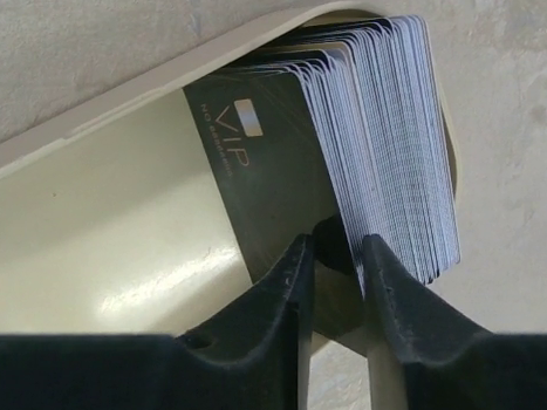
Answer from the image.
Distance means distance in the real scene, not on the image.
If I drew a straight line from the spot at pixel (52, 224) to the spot at pixel (45, 29), how long would it be?
58 mm

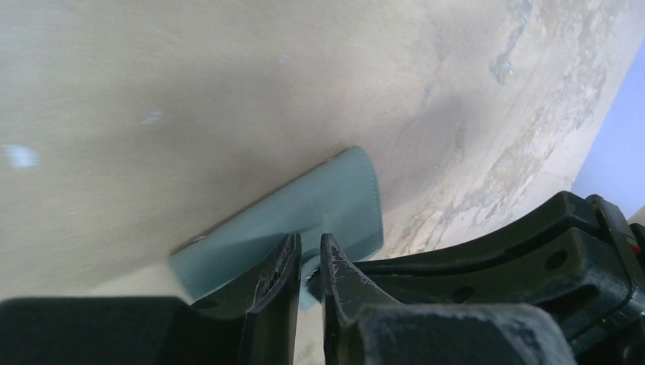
If I drew a straight line from the spot at pixel (605, 125) to the spot at pixel (370, 59), how long would it be?
521 mm

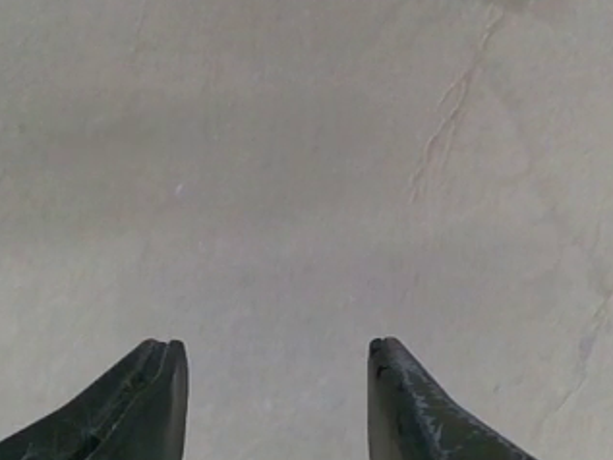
If I drew a straight line from the spot at pixel (101, 408) to the spot at pixel (287, 24), how long would it be?
140 mm

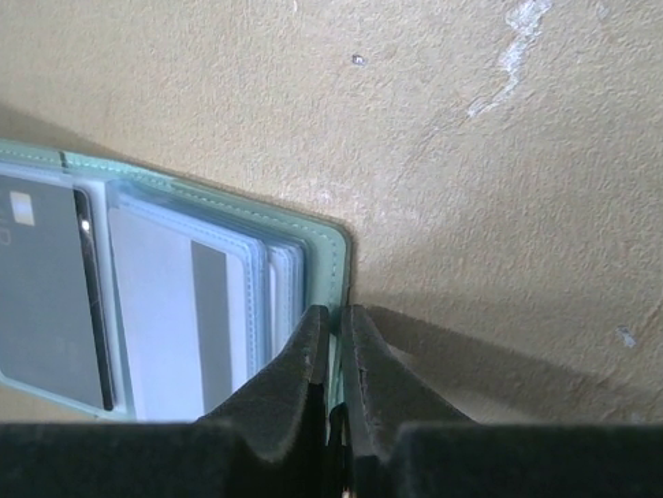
If I drew a straight line from the spot at pixel (427, 166) to the spot at pixel (168, 400), how long would it be?
116 mm

